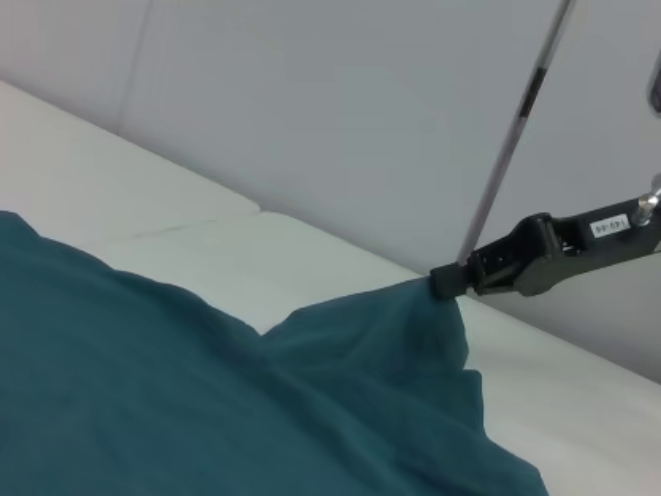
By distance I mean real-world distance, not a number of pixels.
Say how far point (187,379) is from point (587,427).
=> 295 millimetres
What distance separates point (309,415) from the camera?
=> 498 millimetres
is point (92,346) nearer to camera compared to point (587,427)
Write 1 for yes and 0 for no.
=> 1
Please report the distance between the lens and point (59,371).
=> 464 millimetres
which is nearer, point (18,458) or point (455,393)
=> point (18,458)
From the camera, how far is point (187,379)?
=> 495 millimetres
